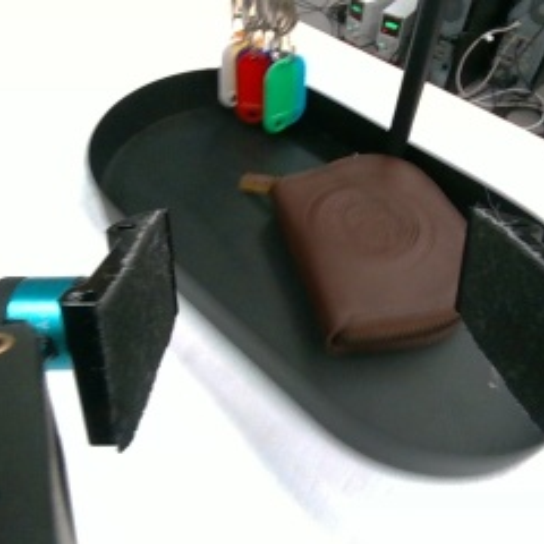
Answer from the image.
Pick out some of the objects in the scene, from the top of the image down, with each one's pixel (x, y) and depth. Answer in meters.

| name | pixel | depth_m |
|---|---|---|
| red key tag | [252, 64] | 0.295 |
| green key tag | [284, 85] | 0.293 |
| brown leather wallet | [377, 245] | 0.235 |

